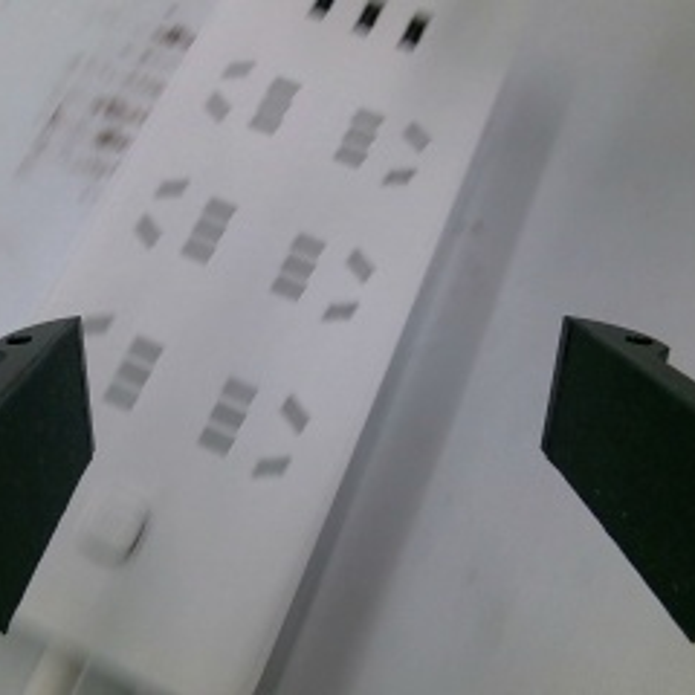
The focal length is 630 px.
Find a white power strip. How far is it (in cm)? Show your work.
Pixel: (244, 273)
Endpoints: (82, 246), (382, 368)
Size in the image = sqrt((382 - 82)^2 + (368 - 246)^2) = 324 px
Actual size ≈ 8.2 cm
Depth = focal length * actual size / size in the image = 630 * 8.2 / 324 = 15.9 cm
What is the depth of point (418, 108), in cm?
17.5
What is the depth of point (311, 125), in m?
0.17
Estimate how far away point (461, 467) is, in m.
0.17
